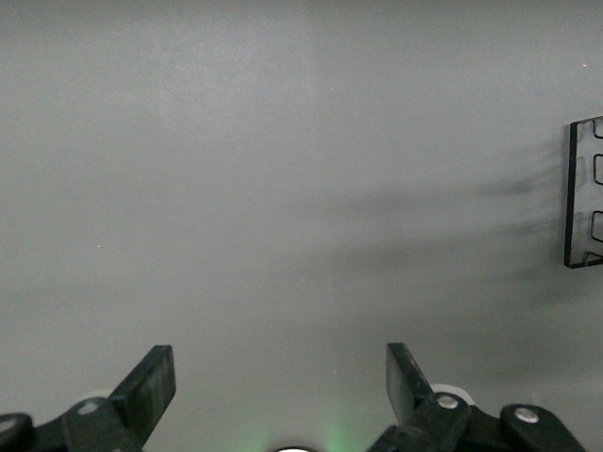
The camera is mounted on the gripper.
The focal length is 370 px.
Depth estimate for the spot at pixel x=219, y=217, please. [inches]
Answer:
21.8 inches
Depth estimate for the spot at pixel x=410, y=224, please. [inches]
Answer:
22.0 inches
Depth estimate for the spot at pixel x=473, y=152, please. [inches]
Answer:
20.8 inches
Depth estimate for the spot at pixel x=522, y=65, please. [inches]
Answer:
19.5 inches
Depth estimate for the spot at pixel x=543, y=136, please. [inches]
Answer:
20.5 inches
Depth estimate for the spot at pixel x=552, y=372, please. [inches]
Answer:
25.1 inches
